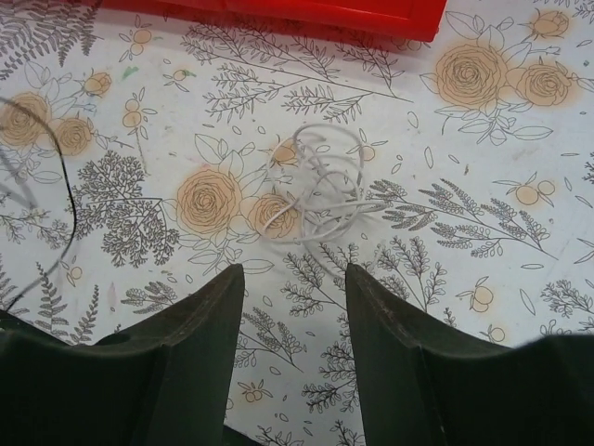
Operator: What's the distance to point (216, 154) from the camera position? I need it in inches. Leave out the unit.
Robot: 8.8
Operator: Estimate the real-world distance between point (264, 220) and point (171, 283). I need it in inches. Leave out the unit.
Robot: 2.6
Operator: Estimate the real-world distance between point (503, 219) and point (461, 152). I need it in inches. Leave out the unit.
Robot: 1.7
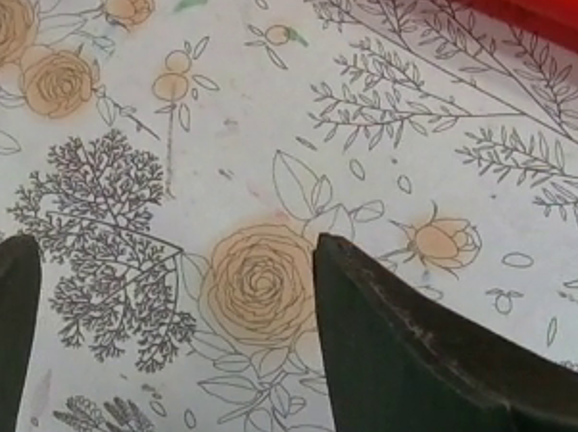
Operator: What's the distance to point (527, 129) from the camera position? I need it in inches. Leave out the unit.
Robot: 9.8
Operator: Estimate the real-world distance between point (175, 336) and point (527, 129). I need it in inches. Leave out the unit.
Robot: 5.0
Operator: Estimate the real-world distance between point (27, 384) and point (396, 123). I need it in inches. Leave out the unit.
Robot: 5.7
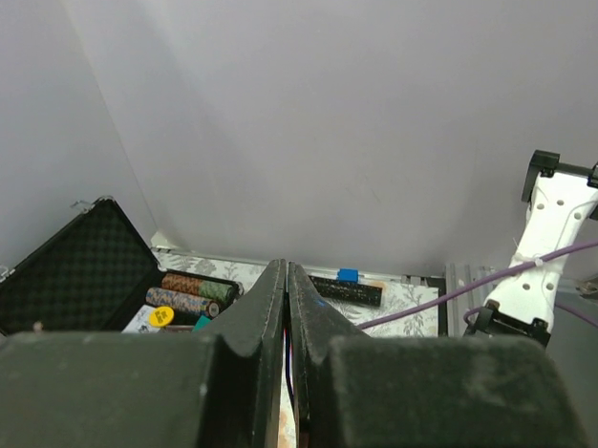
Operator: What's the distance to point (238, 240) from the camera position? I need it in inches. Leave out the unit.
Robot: 36.1
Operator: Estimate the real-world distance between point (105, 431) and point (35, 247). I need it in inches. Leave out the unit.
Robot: 31.1
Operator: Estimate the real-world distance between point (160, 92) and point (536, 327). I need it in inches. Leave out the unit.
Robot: 28.2
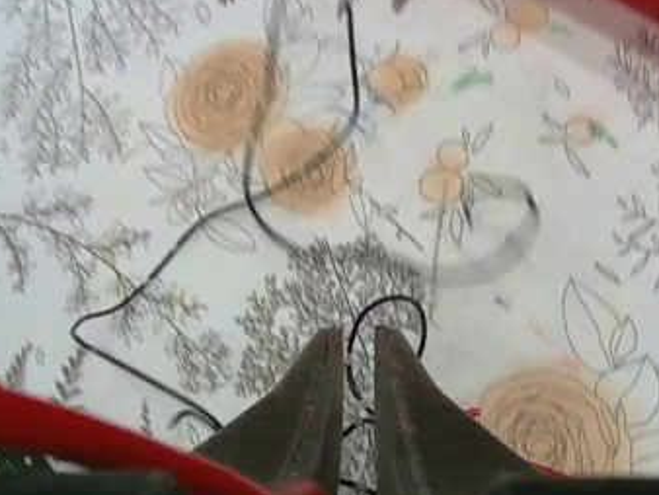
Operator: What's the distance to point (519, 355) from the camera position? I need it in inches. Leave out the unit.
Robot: 7.8
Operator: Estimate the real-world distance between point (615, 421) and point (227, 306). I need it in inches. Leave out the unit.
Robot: 4.4
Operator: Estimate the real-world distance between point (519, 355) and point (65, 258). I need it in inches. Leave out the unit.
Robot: 5.8
